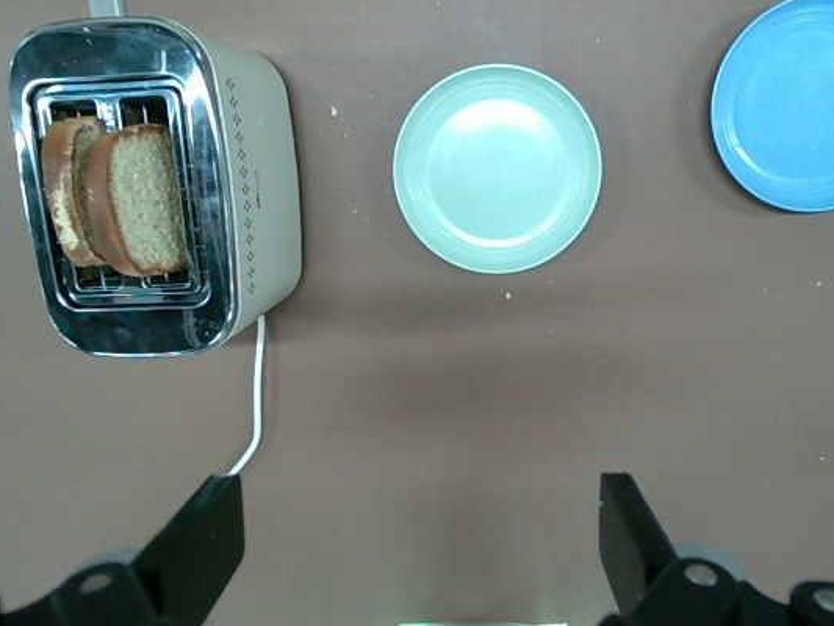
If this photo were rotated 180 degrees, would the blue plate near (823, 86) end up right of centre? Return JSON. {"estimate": "no"}
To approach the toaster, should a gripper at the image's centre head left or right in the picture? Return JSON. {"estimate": "left"}
